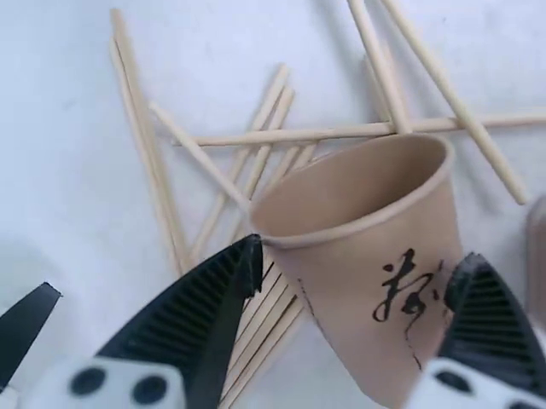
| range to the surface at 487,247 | 7 in |
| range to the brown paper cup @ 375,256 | 5 in |
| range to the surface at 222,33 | 8 in |
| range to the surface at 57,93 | 8 in |
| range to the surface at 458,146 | 7 in |
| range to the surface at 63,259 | 9 in |
